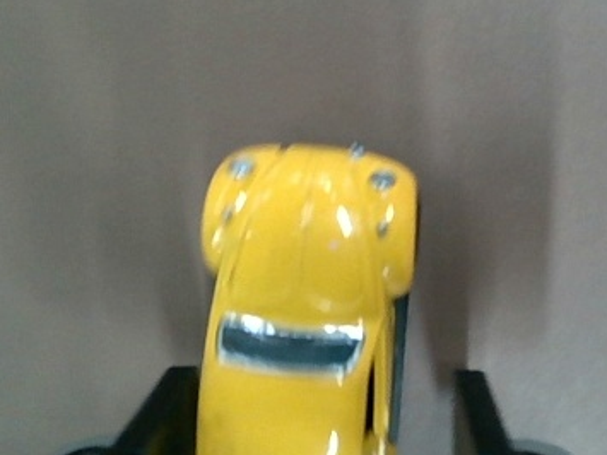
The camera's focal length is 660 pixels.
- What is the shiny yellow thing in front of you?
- A toy car
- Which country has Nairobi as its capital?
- Kenya
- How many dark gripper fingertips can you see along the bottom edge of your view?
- There are two dark fingertips in view.
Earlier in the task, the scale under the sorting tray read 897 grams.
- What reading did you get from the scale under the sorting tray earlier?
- 897 grams
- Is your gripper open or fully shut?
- My gripper is open.
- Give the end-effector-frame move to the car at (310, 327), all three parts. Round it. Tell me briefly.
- Head 0 centimetres left, 3 centimetres up and 3 centimetres back.
